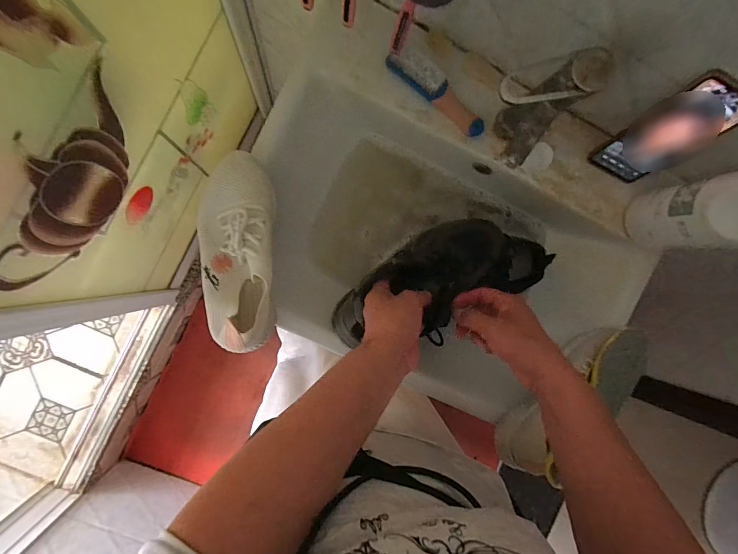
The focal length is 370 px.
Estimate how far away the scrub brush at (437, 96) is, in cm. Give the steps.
Edge pixels: (390, 52), (484, 131)
True size across the view ≈ 16.8 cm
Size in the image = √((484 − 390)² + (131 − 52)²) = 123 px
Distance from the camera = focal length × true size ÷ size in the image = 370 × 16.8 ÷ 123 = 50.5 cm
